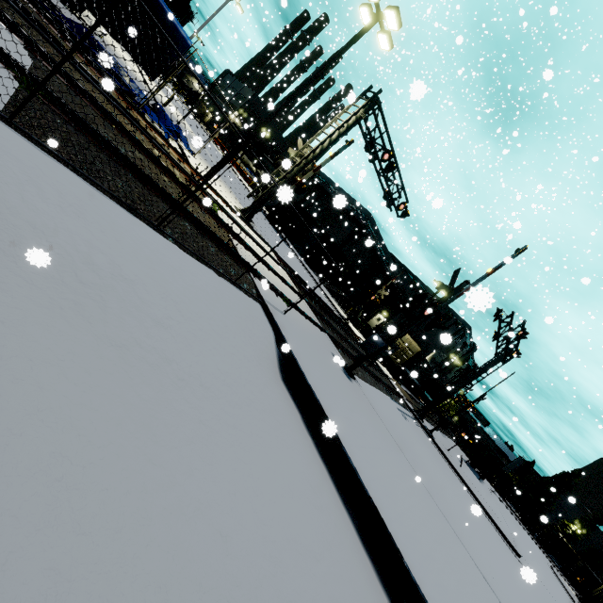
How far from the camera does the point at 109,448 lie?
2334 millimetres

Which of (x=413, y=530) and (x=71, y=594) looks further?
(x=413, y=530)

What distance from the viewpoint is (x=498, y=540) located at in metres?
16.6

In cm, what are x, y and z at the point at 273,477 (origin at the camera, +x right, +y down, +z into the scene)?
(-35, 223, 383)

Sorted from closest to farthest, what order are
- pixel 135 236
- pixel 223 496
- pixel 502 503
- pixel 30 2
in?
1. pixel 223 496
2. pixel 135 236
3. pixel 30 2
4. pixel 502 503

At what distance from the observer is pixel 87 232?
11.5 ft

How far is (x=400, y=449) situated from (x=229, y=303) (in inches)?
283

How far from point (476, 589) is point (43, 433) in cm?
836

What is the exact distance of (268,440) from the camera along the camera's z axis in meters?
4.29

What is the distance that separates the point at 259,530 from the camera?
3.05 meters

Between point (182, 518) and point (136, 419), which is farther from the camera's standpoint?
point (136, 419)

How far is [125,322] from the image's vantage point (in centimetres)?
335

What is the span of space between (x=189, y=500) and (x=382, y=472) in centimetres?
474

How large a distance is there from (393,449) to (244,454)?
6213 mm

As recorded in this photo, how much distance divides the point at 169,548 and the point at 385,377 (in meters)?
24.4

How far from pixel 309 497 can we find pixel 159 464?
2.48 m

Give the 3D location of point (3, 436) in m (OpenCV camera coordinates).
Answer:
(-1.82, 0.82, 1.84)

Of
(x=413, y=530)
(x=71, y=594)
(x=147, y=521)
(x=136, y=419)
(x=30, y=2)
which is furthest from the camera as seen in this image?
(x=30, y=2)

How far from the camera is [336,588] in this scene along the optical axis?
341cm

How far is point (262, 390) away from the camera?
5.12m

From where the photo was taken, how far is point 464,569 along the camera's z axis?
6.33m

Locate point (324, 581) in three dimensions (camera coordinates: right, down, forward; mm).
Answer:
(254, 3085, 3318)

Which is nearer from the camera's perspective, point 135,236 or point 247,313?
point 135,236
